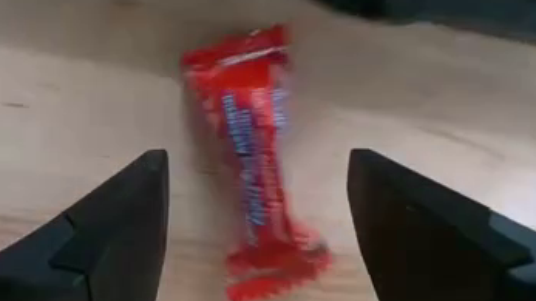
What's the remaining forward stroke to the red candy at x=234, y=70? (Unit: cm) 1.5 cm.
